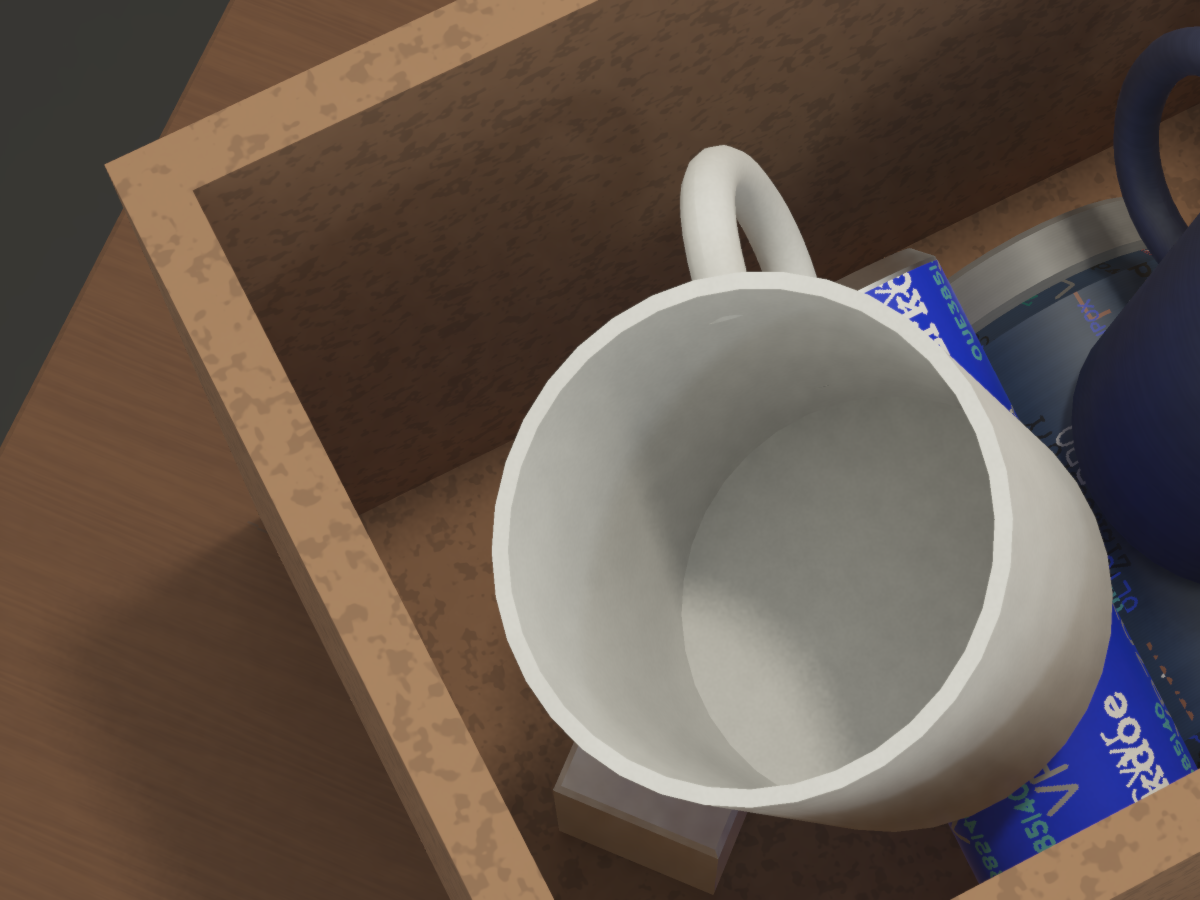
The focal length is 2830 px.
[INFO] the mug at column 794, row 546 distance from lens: 23 in
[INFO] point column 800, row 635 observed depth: 23 in
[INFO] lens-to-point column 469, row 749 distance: 19 in
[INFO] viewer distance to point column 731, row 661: 23 in
